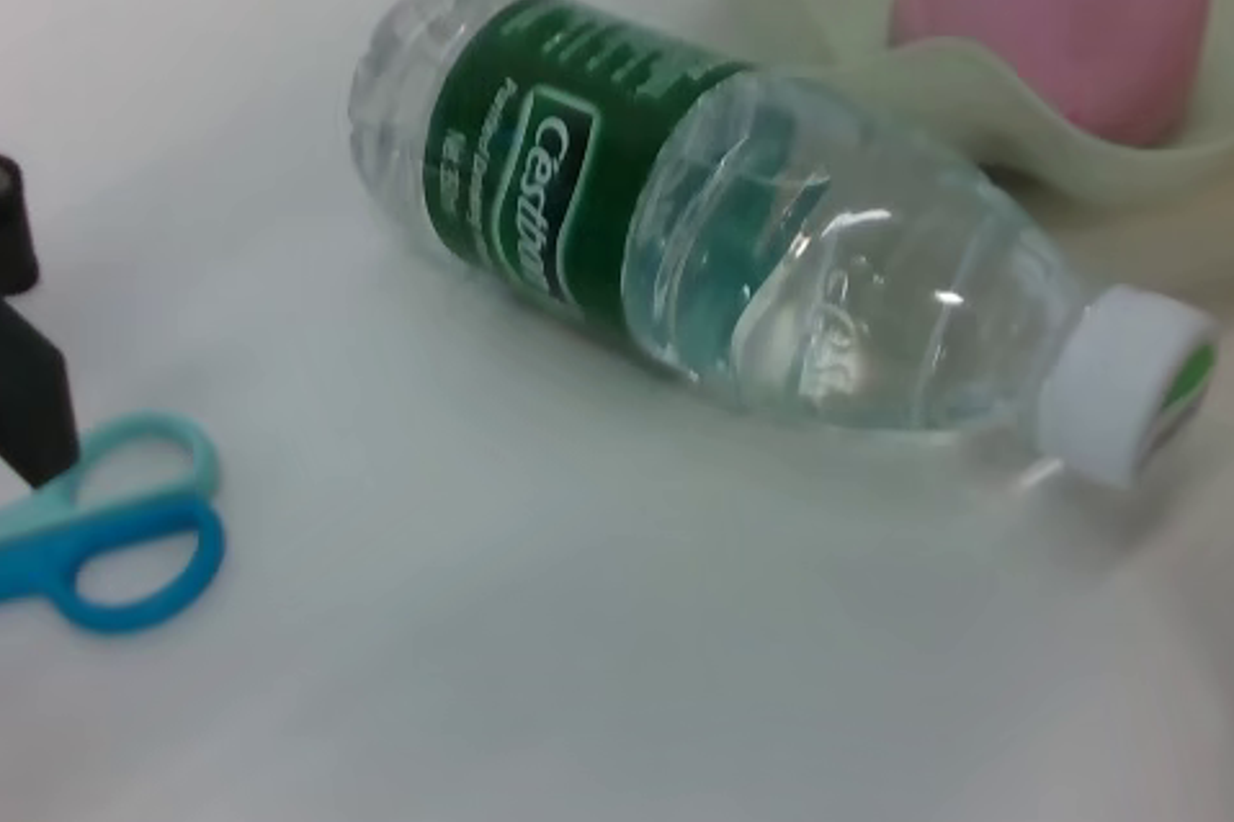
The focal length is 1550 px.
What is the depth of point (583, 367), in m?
0.33
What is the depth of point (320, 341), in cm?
34.5
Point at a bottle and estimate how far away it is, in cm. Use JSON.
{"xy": [689, 202], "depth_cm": 27.9}
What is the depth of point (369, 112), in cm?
32.3
